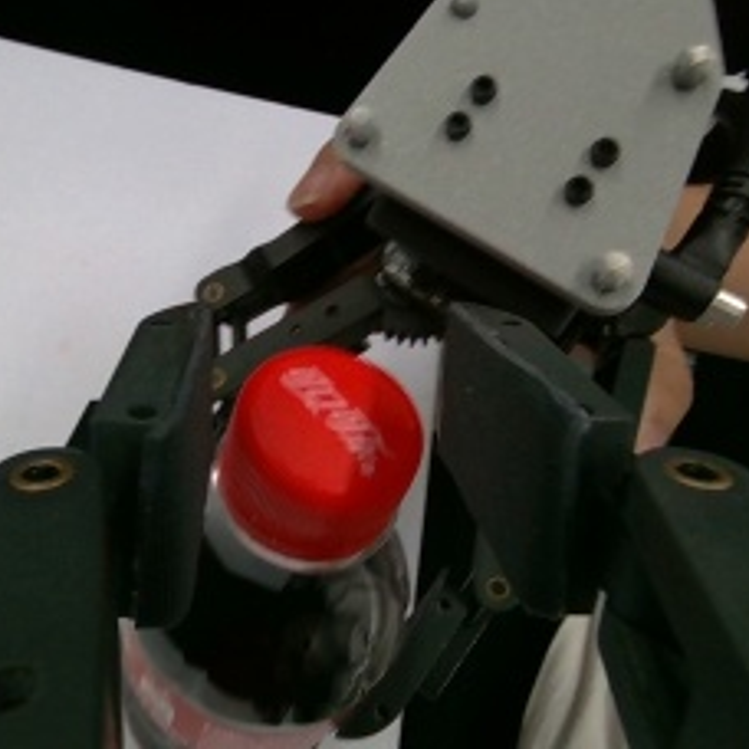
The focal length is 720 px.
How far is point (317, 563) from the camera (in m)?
0.121
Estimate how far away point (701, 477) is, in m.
0.072
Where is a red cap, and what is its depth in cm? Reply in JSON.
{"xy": [323, 438], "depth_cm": 10.9}
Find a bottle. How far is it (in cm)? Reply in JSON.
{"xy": [251, 675], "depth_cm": 13.0}
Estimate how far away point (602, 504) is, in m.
0.078
